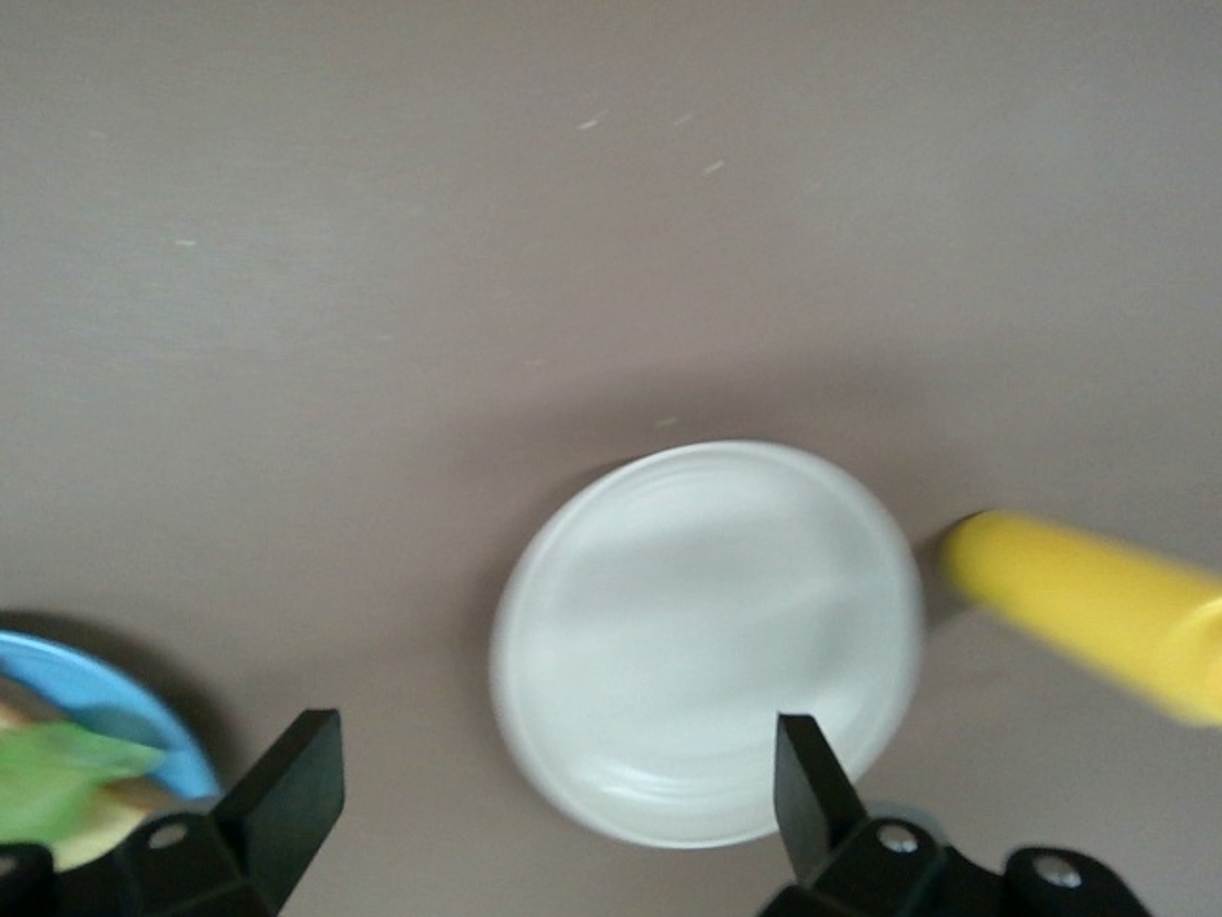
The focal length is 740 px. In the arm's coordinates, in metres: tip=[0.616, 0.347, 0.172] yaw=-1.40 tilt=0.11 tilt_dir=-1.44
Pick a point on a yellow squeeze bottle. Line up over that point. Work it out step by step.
Yellow squeeze bottle: pixel (1135, 612)
Spot straight below the gripper: (544, 551)
Gap right in the image ≈ 0.220 m
Gap up in the image ≈ -0.015 m
Image right, in the arm's axes = (cos(yaw), sin(yaw)) = (cos(-1.40), sin(-1.40)) = (0.170, -0.985)
Image up, in the arm's axes = (-sin(yaw), cos(yaw)) = (0.985, 0.170)
Move = gap right · image right + gap up · image up = 0.220 · (0.170, -0.985) + (-0.015) · (0.985, 0.170) = (0.023, -0.219) m
Goal = tip + move = (0.616, 0.347) + (0.023, -0.219) = (0.639, 0.128) m
Distance to move = √(0.023² + (-0.219)²) = 0.220 m
Lined up before moving (within 0.02 m)? 0.220 ≥ 0.02, so no
